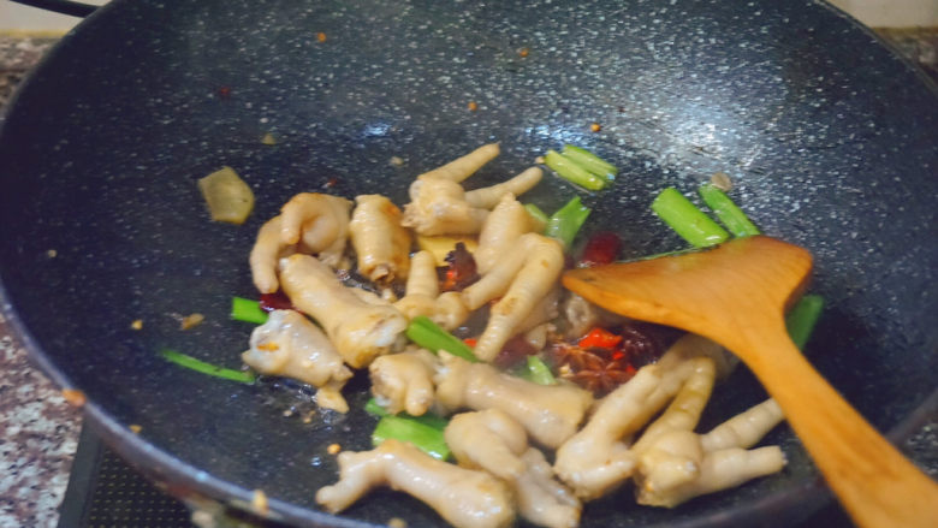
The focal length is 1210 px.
Input: distance camera the sliced scallion piece at 207,367
1: 16.2 cm
2: 40.3 cm
3: 25.6 cm
4: 63.6 cm
Output: 2
Input: Can you tell if the surface at 435,81 is closer to the camera than the surface at 117,324?
1: No
2: Yes
Output: 1
Input: Can you estimate how far the surface at 307,354 is from the sliced scallion piece at 207,367?
1: 1.6 cm
2: 3.6 cm
3: 2.4 cm
Output: 2
